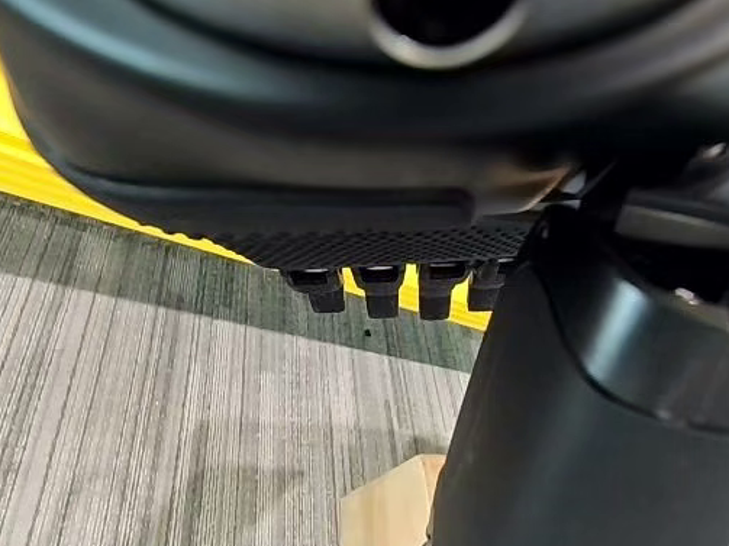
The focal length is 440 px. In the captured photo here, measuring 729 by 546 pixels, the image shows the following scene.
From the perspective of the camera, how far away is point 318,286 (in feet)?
0.426

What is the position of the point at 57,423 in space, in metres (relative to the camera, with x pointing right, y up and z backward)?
(-0.306, -0.152, -0.465)

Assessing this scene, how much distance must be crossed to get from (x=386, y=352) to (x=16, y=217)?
19.83 inches

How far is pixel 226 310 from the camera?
618 mm

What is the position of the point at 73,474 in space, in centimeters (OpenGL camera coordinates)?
(-28.1, -19.6, -44.6)

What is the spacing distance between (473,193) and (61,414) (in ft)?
1.777

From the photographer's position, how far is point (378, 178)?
6.2 cm

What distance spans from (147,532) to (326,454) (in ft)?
0.677

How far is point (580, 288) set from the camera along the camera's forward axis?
0.193 feet

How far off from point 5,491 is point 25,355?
0.134 meters

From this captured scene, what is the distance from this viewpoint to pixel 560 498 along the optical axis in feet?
0.197

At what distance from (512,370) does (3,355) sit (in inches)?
22.45

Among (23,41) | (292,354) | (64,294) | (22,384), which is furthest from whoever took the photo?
(292,354)

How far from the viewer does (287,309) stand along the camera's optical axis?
0.666 metres

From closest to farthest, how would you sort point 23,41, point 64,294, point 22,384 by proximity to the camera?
1. point 23,41
2. point 22,384
3. point 64,294

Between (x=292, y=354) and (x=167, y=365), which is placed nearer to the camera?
(x=167, y=365)

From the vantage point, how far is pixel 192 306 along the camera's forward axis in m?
0.598

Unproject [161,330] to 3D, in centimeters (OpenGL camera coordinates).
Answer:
(-24.7, -7.2, -56.3)

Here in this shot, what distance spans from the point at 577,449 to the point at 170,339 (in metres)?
0.573

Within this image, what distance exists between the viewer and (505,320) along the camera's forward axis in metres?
0.072

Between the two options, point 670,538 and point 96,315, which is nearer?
point 670,538

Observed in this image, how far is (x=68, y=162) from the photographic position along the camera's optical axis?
0.066m

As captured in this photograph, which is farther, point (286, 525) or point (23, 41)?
point (286, 525)
